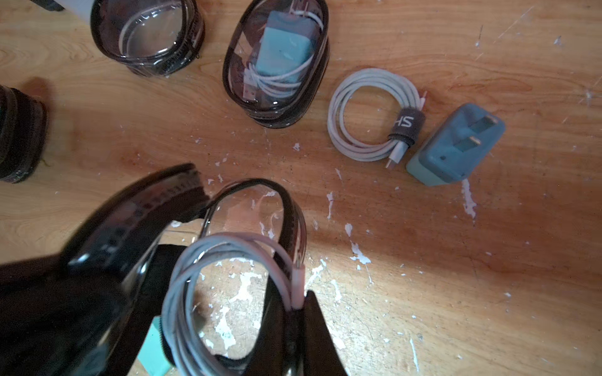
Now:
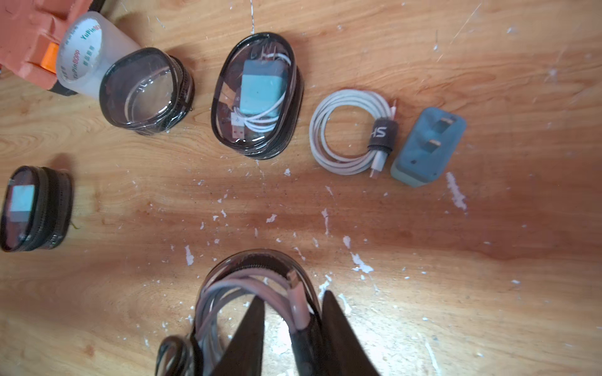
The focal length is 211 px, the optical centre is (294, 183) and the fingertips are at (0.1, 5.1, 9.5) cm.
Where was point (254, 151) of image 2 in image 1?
[265, 116]
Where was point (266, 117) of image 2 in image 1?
[284, 81]
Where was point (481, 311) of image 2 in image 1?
[469, 317]
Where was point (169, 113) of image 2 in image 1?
[171, 56]
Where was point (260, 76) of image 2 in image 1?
[286, 32]
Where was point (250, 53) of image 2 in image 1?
[277, 4]
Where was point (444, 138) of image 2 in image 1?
[482, 138]
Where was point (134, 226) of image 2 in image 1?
[117, 174]
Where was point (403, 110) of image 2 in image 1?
[431, 104]
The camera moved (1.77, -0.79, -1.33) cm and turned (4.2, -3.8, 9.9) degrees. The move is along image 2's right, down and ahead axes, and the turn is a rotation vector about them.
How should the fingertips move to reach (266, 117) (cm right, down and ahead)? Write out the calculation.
Same point in image 1: (284, 81)
Lens distortion: small, but non-square pixels can throw off triangulation
Depth by eye ≈ 19.1 cm
Right of the camera ≈ -2.5 cm
Down from the camera ≈ -5.6 cm
From the fingertips = (right, down, depth) − fingertips = (-2.5, -5.6, 19.1) − (0.1, 5.1, 9.5) = (-2.6, -10.7, 9.6) cm
Between the fingers? no
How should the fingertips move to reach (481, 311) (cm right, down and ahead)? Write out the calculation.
Same point in image 1: (469, 317)
Lens distortion: small
Corrected for the turn = (469, 317) rotated by (-4.2, 3.8, -9.9) degrees = (528, 312)
Disparity in x = 528 − 481 = 47 px
Pixels from centre = 528 − 294 = 234 px
Depth = (focal length × move right − pixels from centre × move ahead) / disparity = (211 × 1.77 − 234 × (-1.33)) / 47 = (373.47 − (-311.22)) / 47 = 684.69 / 47 = 14.6 cm
Right of the camera ≈ 13.0 cm
Down from the camera ≈ 8.3 cm
From the fingertips = (right, down, depth) − fingertips = (13.0, 8.3, 14.6) − (0.1, 5.1, 9.5) = (12.9, 3.2, 5.1) cm
Between the fingers? no
